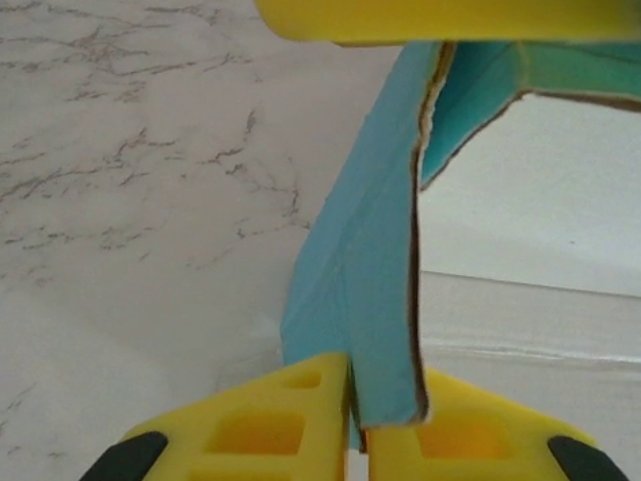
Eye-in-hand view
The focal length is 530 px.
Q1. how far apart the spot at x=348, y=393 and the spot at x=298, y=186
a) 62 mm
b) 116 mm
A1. b

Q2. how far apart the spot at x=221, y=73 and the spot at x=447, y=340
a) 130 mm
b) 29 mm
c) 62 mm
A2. a

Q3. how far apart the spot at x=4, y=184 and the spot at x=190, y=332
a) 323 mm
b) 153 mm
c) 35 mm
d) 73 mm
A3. d

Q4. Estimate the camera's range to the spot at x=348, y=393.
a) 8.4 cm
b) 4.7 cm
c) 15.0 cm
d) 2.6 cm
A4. a

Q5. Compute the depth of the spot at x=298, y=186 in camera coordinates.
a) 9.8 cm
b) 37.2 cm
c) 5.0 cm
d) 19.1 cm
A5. d

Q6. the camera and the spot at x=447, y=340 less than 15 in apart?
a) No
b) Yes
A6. b

